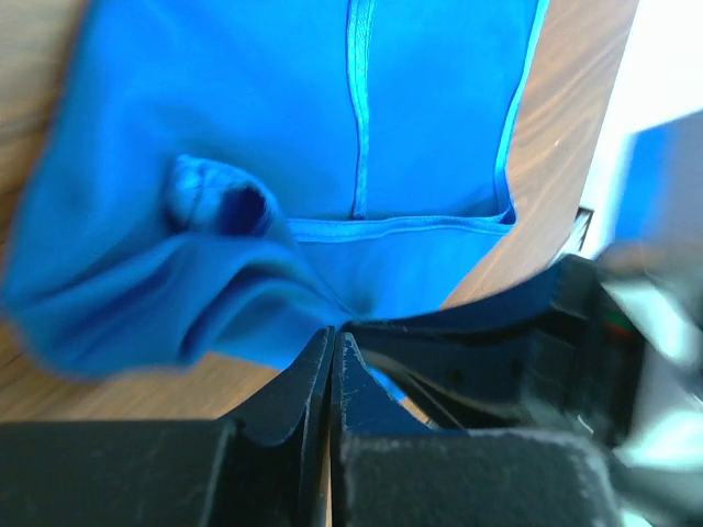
The range from the camera to pixel (672, 38) is 445 millimeters.
The range from the camera to pixel (111, 290) is 111 millimeters.
The range from the camera to pixel (129, 235) is 112 millimeters.
The range from the camera to pixel (326, 75) is 145 millimeters.
